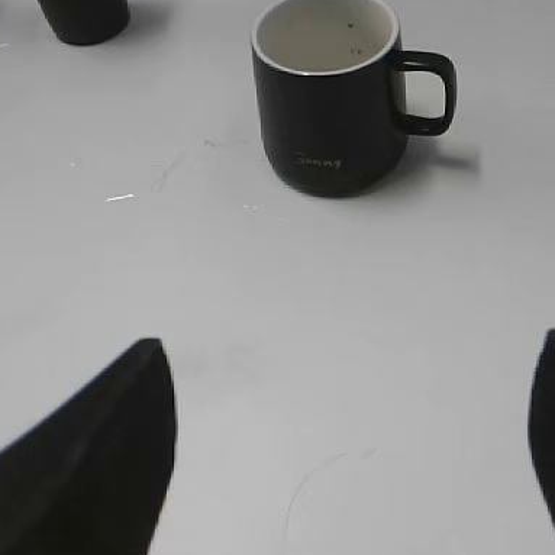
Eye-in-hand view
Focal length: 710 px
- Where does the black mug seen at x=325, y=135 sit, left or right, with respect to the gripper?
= left
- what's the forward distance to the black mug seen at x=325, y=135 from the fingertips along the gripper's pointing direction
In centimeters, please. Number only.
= 27.3
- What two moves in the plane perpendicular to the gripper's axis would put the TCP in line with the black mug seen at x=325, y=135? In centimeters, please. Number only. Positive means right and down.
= [-1.1, 3.6]
